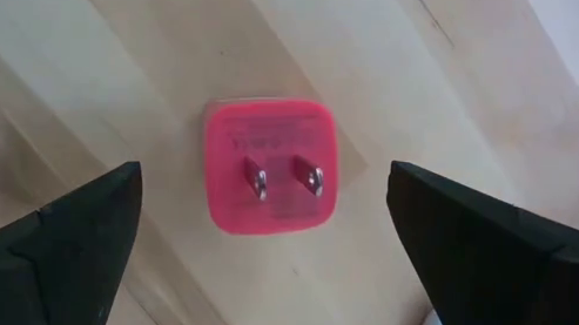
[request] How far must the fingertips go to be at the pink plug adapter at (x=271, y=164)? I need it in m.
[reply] 0.014 m.
